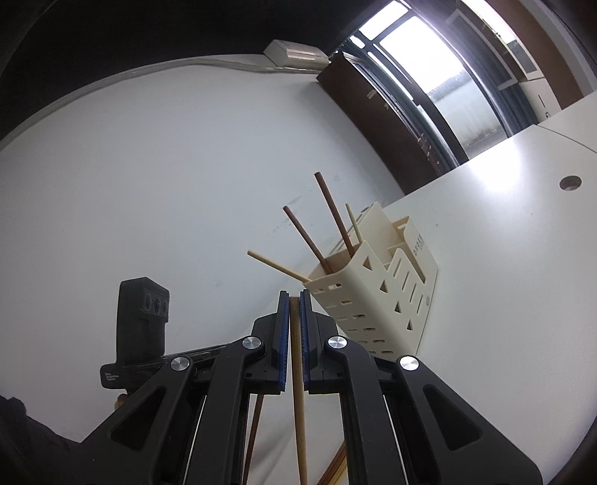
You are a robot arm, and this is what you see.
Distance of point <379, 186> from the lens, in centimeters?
approx. 195.7cm
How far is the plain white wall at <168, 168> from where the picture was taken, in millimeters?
approx. 922mm
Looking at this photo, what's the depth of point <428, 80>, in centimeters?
approx. 207.1cm
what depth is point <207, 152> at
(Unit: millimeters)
approx. 1070mm
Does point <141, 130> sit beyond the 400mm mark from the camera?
yes
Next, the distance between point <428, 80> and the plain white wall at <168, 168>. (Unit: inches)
approx. 124.4in
